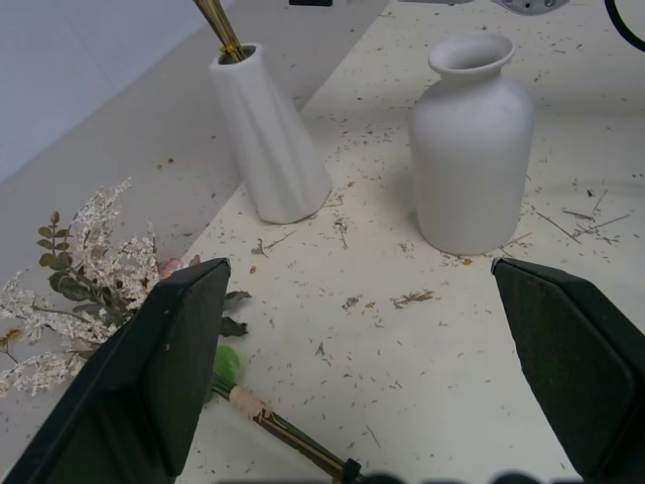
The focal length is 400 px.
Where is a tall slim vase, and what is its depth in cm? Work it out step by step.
Location: (287, 180)
Edges: (234, 63), (304, 217)
Size in pixels = sqrt((304 - 234)^2 + (217 - 63)^2) = 169 px
Physical size ≈ 13.5 cm
Distance = focal length * physical size / size in pixels = 400 * 13.5 / 169 = 32.0 cm
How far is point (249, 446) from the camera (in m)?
0.240
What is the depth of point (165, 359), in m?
0.066
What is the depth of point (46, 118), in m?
0.581
